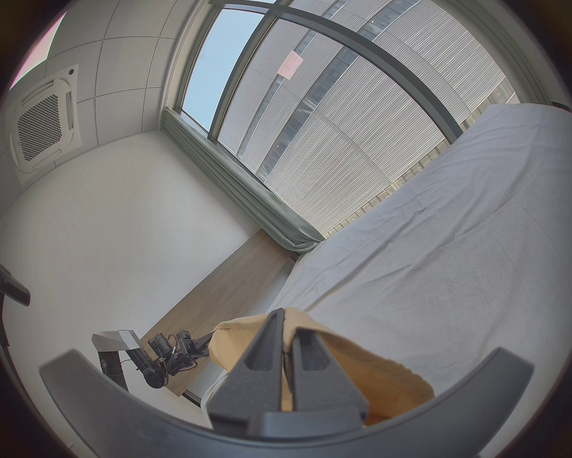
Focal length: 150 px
Could you figure out which of the spot at (394, 250) and the spot at (387, 138) is farther away?
Answer:
The spot at (387, 138).
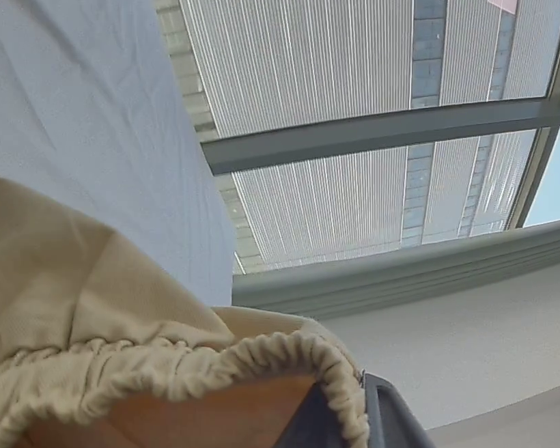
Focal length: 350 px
Could you figure out which of the spot at (542, 20) and the spot at (431, 248) is farther away?
Answer:
The spot at (431, 248).
